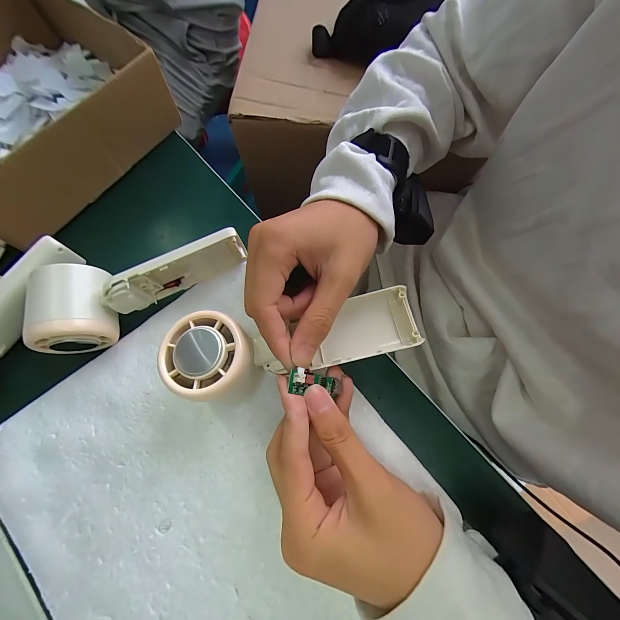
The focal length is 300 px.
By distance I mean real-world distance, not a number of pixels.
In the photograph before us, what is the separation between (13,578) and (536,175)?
47.0 centimetres

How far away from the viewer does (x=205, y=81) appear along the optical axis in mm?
612

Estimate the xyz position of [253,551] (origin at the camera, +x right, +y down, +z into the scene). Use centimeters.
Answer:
(-3.8, 16.3, 20.5)

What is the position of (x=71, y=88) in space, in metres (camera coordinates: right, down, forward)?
(-0.232, -0.215, 0.296)

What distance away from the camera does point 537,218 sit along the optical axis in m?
0.238

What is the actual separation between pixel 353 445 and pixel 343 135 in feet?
0.815

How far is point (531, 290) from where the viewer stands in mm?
262

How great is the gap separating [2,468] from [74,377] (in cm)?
7.4

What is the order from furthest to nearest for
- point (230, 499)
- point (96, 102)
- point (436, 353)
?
point (436, 353)
point (96, 102)
point (230, 499)

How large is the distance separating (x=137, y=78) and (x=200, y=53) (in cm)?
45.6

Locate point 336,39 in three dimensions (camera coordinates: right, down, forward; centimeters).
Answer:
(3.2, -32.8, 36.8)

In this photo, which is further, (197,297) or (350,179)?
(197,297)

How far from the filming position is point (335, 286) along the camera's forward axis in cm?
19.2

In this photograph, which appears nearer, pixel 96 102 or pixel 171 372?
pixel 171 372

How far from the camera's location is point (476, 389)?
0.316m

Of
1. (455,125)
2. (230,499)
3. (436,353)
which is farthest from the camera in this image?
(436,353)

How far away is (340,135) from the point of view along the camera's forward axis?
10.72 inches

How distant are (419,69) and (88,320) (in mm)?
327

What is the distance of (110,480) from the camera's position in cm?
22.0

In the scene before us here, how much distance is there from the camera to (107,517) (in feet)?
0.698

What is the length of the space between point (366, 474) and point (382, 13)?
46.7cm

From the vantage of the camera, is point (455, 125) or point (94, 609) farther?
point (455, 125)

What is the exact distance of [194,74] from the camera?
599mm
